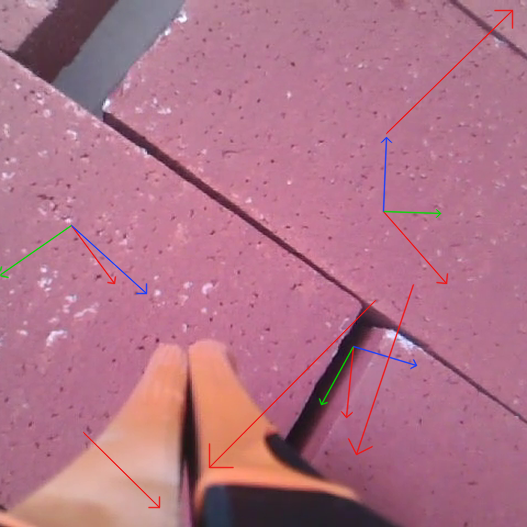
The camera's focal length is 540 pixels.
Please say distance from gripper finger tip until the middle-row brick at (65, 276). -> Around 7.4 centimetres to the middle-row brick at (65, 276).
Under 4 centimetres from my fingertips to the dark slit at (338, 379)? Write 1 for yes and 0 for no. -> 0
